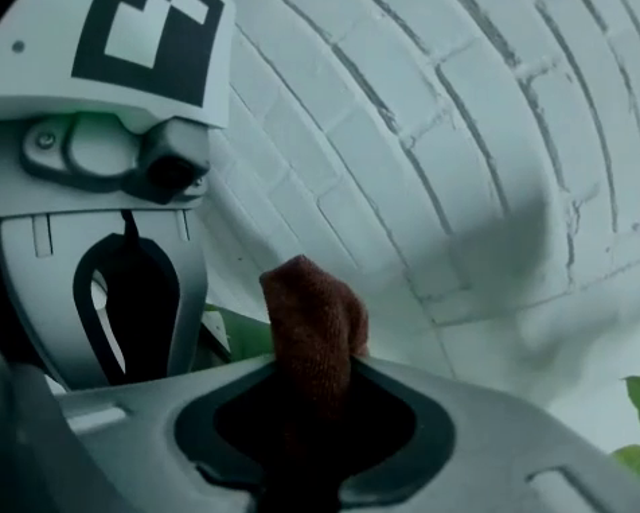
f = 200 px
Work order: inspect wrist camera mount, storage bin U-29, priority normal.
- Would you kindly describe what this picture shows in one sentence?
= A close-up view shows grey and white gripper parts with dark openings, a reddish-brown fabric-like item, a white brick wall behind, and a bit of green foliage.
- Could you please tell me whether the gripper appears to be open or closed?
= It appears to be open.
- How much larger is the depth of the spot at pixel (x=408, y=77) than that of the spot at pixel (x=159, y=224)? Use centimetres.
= 6.5
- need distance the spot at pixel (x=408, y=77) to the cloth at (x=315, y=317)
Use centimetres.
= 22.1
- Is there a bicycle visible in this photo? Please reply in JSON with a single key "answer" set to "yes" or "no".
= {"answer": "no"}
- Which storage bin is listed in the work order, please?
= Bin U-29.
